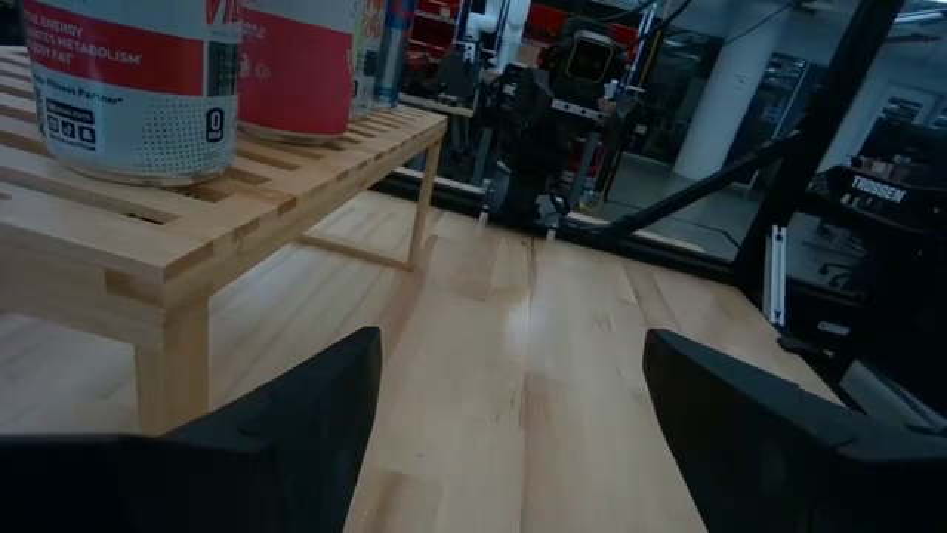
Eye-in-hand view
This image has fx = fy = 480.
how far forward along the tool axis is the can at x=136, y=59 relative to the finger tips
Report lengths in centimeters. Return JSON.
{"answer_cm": 5.4}
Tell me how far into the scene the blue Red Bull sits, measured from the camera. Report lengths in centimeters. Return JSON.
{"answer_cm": 39.9}
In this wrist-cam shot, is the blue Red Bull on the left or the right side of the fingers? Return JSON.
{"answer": "left"}
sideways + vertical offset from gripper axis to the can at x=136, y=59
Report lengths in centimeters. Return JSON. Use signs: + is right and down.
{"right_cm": -11.0, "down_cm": -6.6}
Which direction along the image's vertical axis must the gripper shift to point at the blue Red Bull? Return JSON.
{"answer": "up"}
